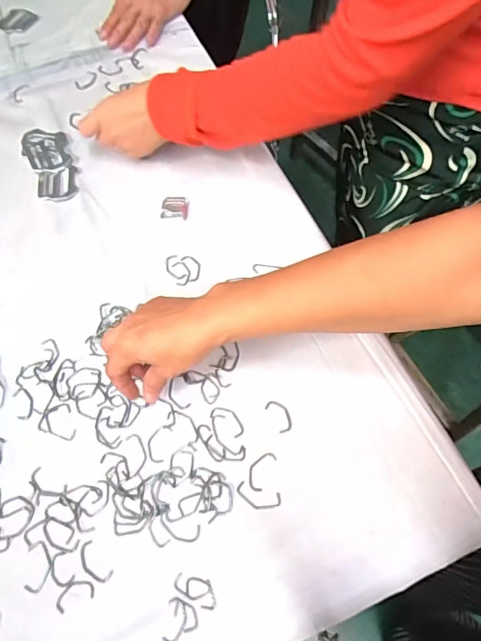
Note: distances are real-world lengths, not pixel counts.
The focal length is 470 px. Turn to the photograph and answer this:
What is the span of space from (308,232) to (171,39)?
40.6cm

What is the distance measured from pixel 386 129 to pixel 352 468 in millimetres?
377

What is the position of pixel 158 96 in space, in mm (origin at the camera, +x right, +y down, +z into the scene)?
(-85, -233, 491)

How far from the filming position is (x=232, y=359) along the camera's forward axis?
0.473m

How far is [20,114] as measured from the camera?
638 mm

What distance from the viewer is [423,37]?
1.174 feet

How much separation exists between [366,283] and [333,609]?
0.851ft

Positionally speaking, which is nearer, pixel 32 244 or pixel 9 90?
pixel 32 244

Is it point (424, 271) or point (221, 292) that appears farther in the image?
point (221, 292)

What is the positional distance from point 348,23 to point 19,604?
1.743ft

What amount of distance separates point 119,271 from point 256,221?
16.6cm

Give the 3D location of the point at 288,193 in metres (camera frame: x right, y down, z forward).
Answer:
(0.057, -0.150, 0.562)

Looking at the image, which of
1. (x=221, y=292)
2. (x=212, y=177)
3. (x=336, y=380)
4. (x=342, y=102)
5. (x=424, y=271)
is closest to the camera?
(x=424, y=271)

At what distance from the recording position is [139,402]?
455 millimetres

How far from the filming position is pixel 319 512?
0.410 m

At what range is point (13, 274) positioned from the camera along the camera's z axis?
531 millimetres

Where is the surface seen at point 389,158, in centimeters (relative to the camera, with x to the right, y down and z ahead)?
(17.6, -19.2, 56.0)

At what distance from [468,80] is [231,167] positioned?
0.877ft

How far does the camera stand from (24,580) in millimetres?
389

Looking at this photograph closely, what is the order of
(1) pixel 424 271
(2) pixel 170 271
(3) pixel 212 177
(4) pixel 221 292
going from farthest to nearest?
(3) pixel 212 177 → (2) pixel 170 271 → (4) pixel 221 292 → (1) pixel 424 271

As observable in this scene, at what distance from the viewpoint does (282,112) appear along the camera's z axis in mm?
445

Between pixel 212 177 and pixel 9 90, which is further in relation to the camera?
pixel 9 90

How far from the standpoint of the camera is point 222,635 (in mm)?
369
